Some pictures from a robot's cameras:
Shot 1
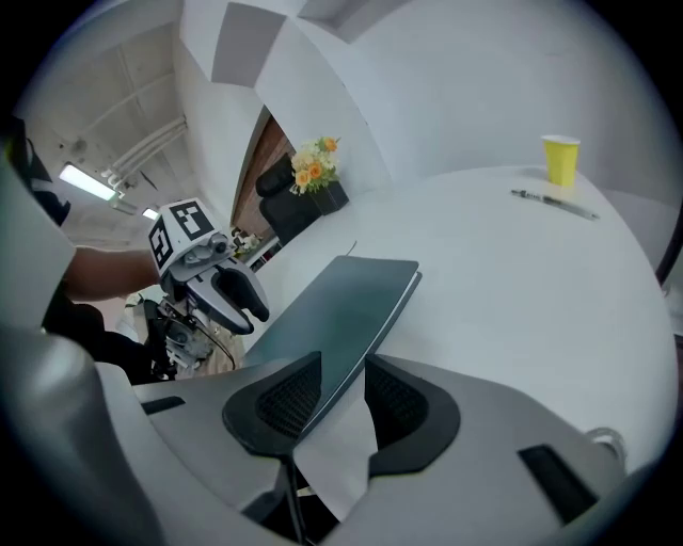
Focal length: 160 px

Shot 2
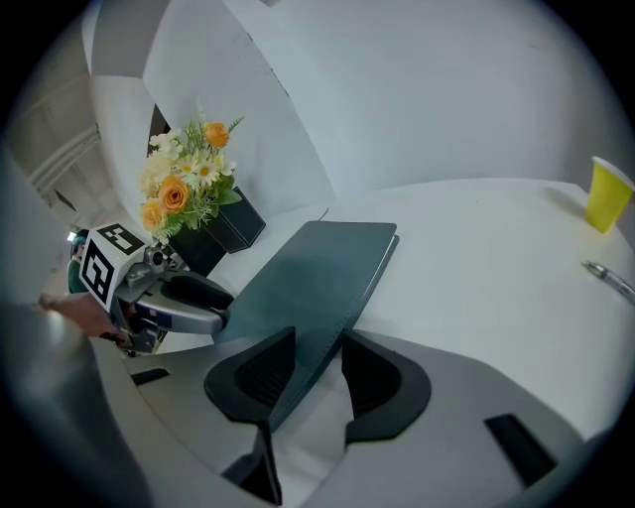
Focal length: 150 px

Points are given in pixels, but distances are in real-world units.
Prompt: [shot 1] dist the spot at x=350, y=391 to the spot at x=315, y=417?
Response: Approx. 34 mm.

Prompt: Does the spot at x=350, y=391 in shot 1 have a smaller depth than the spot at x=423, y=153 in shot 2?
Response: Yep.

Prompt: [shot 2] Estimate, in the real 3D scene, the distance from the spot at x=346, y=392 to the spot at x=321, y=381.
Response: Approx. 22 mm.

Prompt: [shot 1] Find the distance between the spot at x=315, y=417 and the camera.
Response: Approx. 97 mm.

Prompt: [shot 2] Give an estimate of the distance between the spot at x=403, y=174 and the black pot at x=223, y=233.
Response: Approx. 394 mm.

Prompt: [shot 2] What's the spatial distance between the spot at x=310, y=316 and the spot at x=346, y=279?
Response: Approx. 47 mm.

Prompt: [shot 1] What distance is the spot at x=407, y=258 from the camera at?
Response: Approx. 192 mm.

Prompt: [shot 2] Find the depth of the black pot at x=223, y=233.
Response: Approx. 309 mm.

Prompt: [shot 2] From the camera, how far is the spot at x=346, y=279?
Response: Approx. 135 mm.

